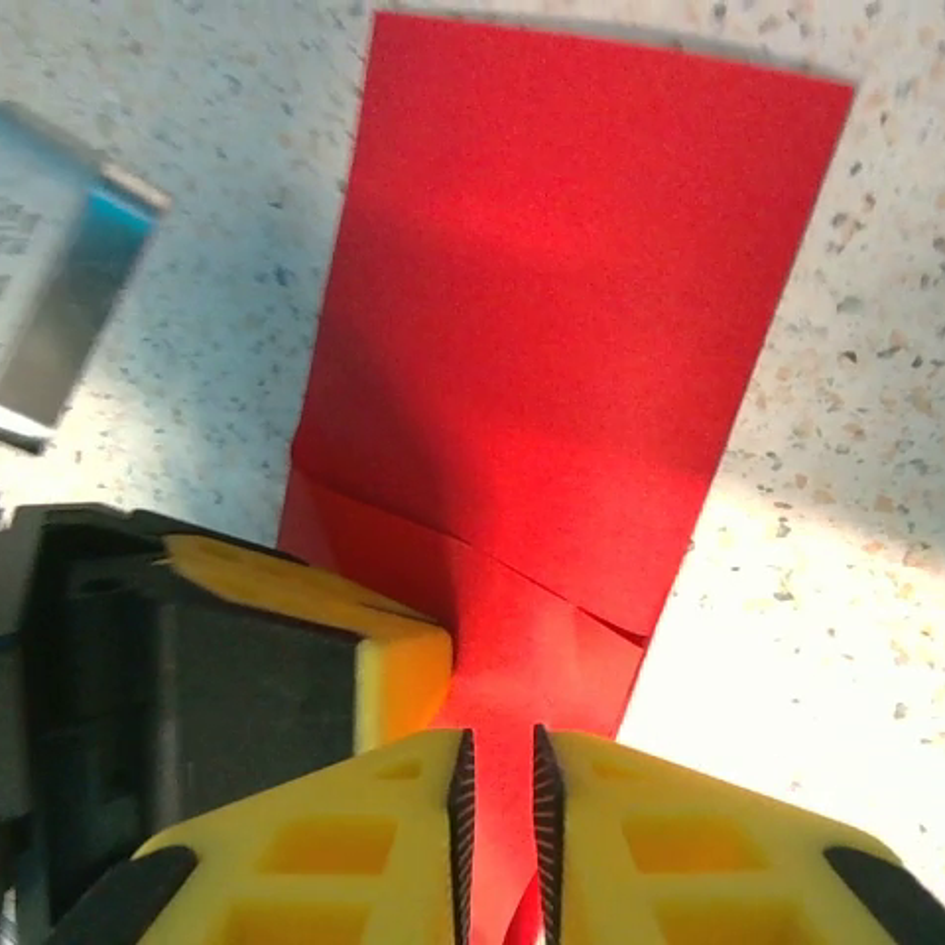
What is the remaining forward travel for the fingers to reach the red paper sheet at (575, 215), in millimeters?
Still 82 millimeters.
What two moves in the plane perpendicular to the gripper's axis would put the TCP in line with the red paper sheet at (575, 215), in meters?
Shift 0.014 meters right and 0.053 meters up.
